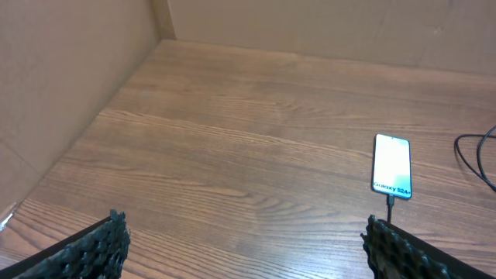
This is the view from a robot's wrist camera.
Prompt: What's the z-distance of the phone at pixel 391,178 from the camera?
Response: Looks like 53.2 cm.

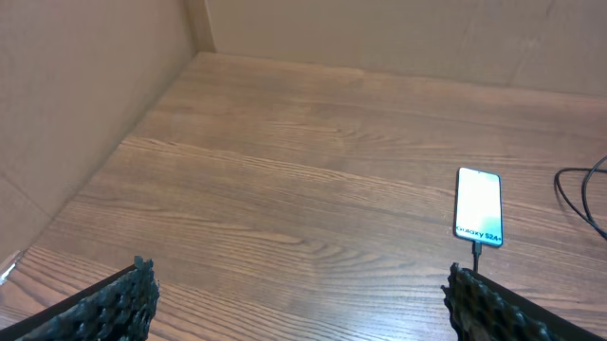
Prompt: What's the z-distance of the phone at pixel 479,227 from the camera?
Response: Looks like 52.6 cm.

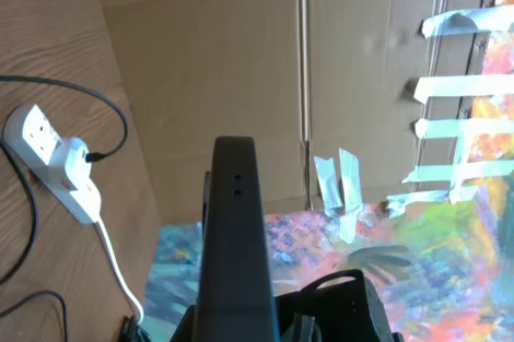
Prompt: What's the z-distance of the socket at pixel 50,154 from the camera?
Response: Looks like 45.2 cm.

